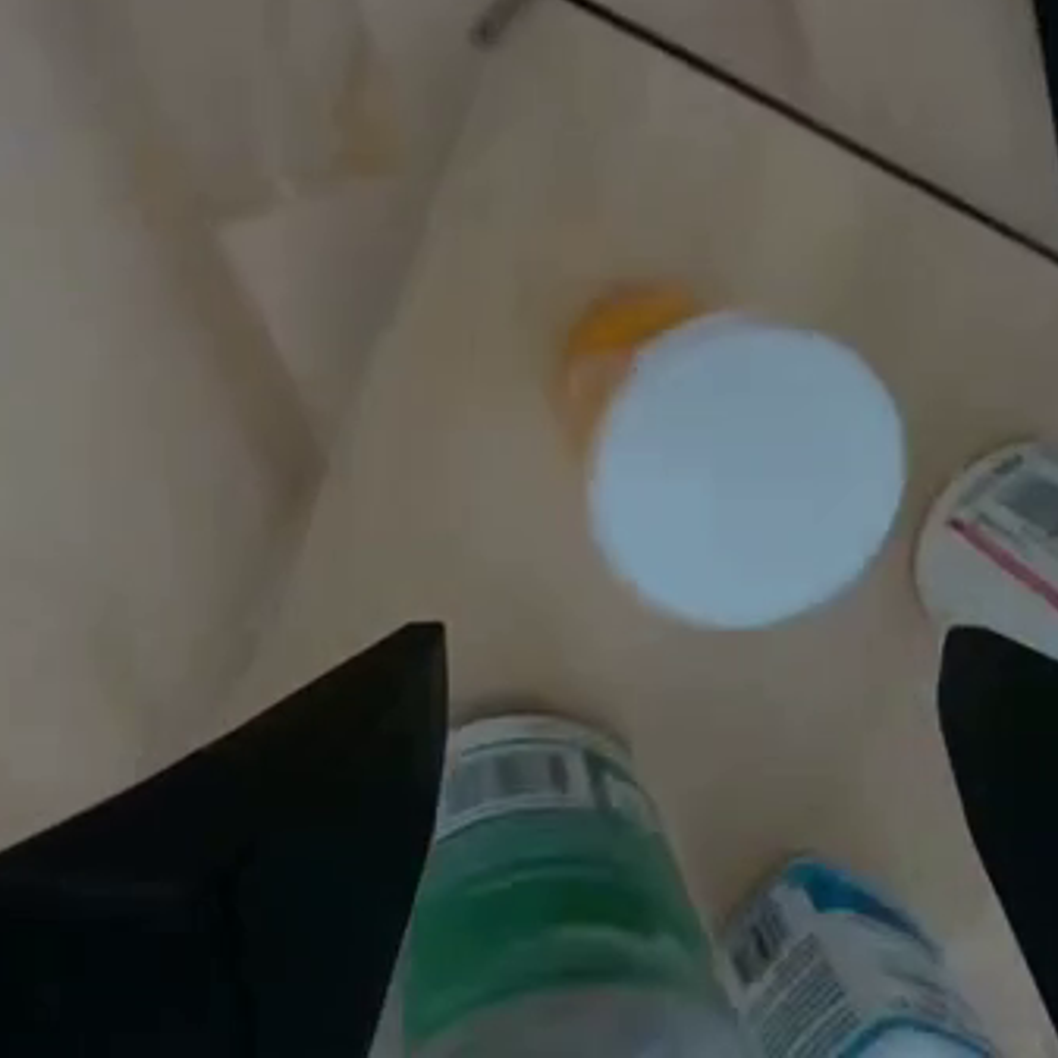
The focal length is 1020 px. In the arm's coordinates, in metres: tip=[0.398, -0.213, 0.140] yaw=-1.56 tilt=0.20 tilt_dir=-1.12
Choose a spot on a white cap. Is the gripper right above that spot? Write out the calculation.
White cap: at (748, 450)
Spot straight below the gripper: (647, 573)
Error right in the image ≈ 0.014 m
Error up in the image ≈ 0.017 m
Image right, in the arm's axes = (cos(yaw), sin(yaw)) = (cos(-1.56), sin(-1.56)) = (0.011, -1.000)
Image up, in the arm's axes = (-sin(yaw), cos(yaw)) = (1.000, 0.011)
Move = error right * image right + error up * image up = 0.014 * (0.011, -1.000) + 0.017 * (1.000, 0.011) = (0.017, -0.014) m
Goal = tip + move = (0.398, -0.213) + (0.017, -0.014) = (0.415, -0.227) m
Length of the move = sqrt(0.017^2 + (-0.014)^2) = 0.022 m
Lined up (within 0.02 m)? 0.022 >= 0.02, so no
